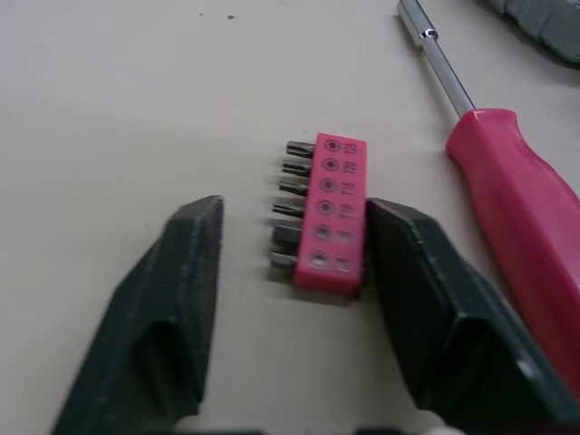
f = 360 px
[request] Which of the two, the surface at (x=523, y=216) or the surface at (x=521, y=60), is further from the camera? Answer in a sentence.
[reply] Comparing how far the surface at (x=523, y=216) and the surface at (x=521, y=60) are from the camera, the farther is the surface at (x=521, y=60).
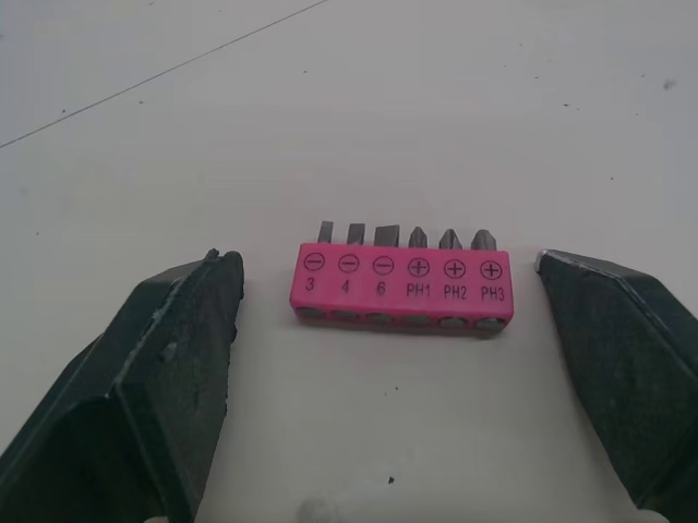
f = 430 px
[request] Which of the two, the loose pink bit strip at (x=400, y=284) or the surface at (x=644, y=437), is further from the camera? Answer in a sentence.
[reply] Comparing how far the loose pink bit strip at (x=400, y=284) and the surface at (x=644, y=437) are from the camera, the farther is the loose pink bit strip at (x=400, y=284).
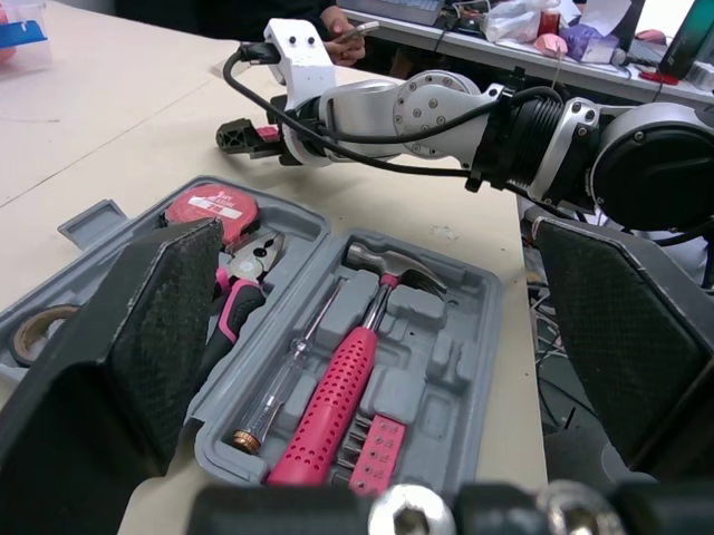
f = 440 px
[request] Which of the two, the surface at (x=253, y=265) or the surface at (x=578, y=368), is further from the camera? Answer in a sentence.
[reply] Comparing how far the surface at (x=253, y=265) and the surface at (x=578, y=368) are from the camera, the farther is the surface at (x=253, y=265).
